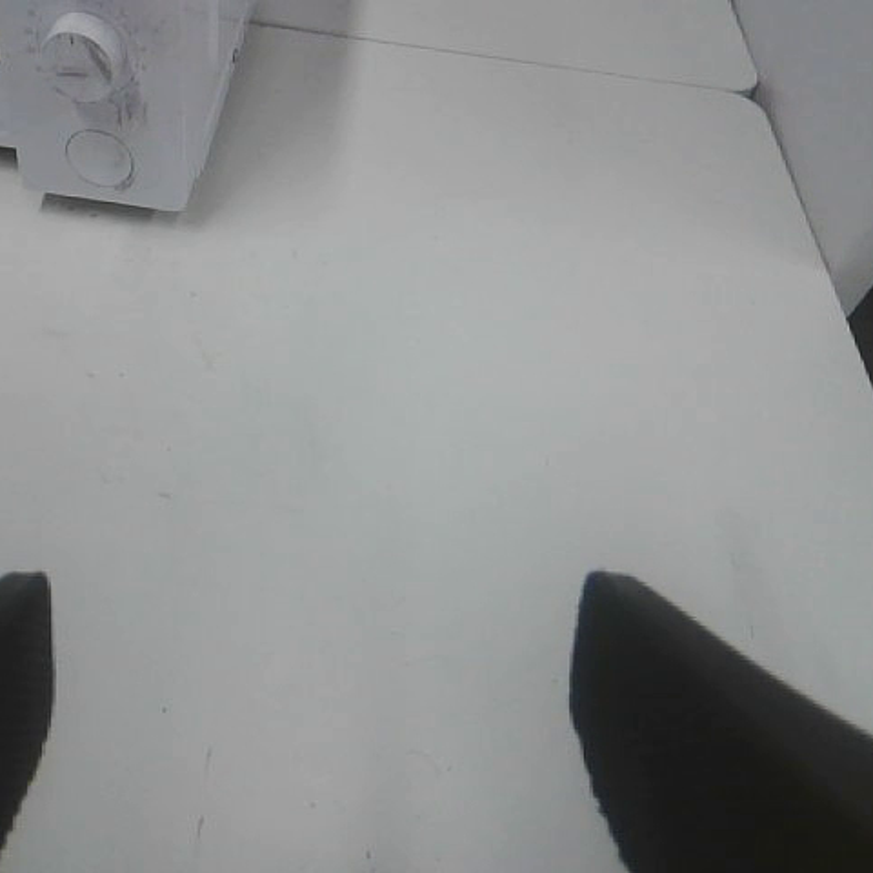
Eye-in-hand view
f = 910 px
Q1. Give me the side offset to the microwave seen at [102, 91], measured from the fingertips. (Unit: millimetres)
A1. 97 millimetres left.

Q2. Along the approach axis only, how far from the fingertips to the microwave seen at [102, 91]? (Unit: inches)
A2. 14.5 inches.

